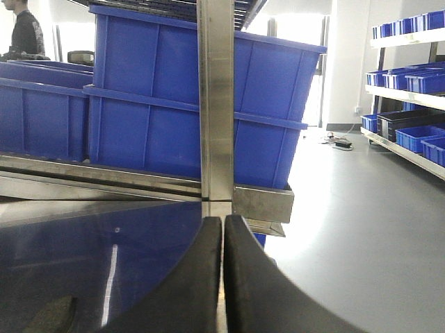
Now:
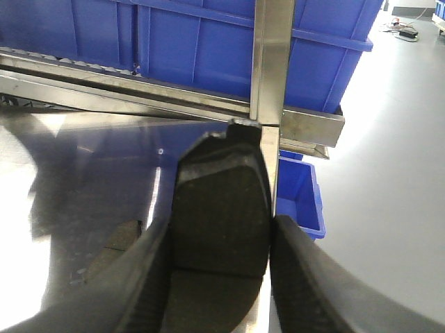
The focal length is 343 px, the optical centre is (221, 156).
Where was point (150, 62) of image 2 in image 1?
[100, 150]
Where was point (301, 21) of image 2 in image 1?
[242, 105]
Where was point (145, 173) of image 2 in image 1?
[86, 250]
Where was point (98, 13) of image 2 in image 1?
[49, 107]
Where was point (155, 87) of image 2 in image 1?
[104, 172]
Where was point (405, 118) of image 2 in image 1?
[355, 215]
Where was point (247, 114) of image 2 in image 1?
[199, 193]
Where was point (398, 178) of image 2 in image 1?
[361, 274]
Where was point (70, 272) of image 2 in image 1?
out of view
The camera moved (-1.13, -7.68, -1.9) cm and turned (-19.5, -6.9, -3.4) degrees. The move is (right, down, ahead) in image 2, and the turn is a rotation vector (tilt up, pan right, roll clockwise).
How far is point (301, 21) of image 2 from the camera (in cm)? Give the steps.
Same point in image 1: (242, 105)
Lens distortion: small
Corrected for the turn = (242, 105) rotated by (19.5, 6.9, 3.4) degrees = (297, -25)
Shift in y = -25 - 21 = -46 px
Pixels from centre = -25 - 156 = -181 px
Depth = (focal length * move down - pixels from centre * move ahead) / shift = (343 * (-7.68) - (-181) * (-1.9)) / (-46) = (-2634.24 - 343.9) / (-46) = -2978.14 / (-46) = 64.7 cm
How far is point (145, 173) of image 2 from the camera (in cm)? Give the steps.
Same point in image 1: (86, 250)
Lens distortion: small
Corrected for the turn = (86, 250) rotated by (19.5, 6.9, 3.4) degrees = (134, 123)
Shift in y = 123 - 173 = -50 px
Pixels from centre = 123 - 156 = -33 px
Depth = (focal length * move down - pixels from centre * move ahead) / shift = (343 * (-7.68) - (-33) * (-1.9)) / (-50) = (-2634.24 - 62.7) / (-50) = -2696.94 / (-50) = 53.9 cm
